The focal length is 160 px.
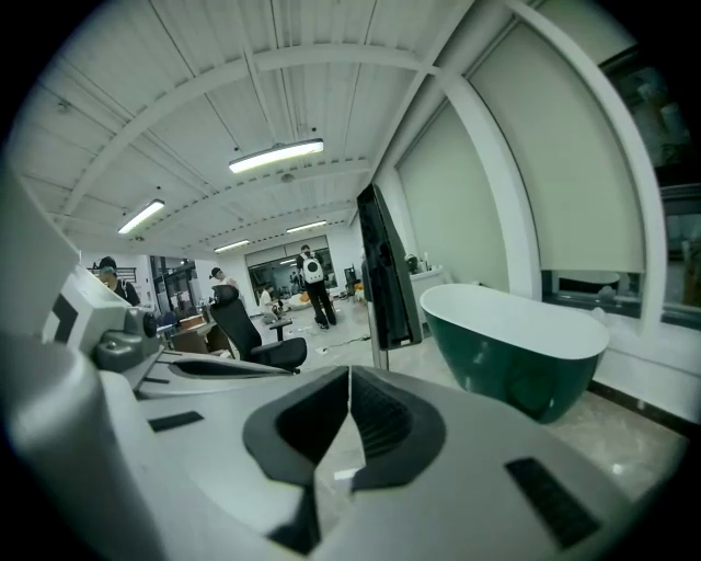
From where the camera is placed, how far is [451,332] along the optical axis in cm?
89.4

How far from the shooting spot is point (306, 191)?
323.0 centimetres

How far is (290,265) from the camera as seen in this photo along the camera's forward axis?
4845 mm

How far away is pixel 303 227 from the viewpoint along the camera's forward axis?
4387 millimetres

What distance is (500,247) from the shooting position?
1164mm

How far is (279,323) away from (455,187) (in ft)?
7.62

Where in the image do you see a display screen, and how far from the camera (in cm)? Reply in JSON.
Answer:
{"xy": [387, 268], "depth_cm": 21.0}

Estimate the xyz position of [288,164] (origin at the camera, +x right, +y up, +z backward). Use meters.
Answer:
(-1.008, 1.871, -2.215)

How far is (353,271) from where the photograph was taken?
4936mm

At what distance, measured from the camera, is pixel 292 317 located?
4546 mm

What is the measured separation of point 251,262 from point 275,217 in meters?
1.65

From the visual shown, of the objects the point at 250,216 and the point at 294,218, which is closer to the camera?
the point at 250,216

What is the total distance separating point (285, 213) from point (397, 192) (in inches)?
116.56

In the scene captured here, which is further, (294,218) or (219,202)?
(294,218)

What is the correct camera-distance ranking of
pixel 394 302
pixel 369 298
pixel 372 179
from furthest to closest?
pixel 372 179
pixel 369 298
pixel 394 302

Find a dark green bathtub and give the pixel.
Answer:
[516,339]

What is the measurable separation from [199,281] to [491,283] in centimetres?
678.1

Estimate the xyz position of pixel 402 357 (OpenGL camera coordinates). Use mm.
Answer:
(519, -776, -1577)

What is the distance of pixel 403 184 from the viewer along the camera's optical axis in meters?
2.40
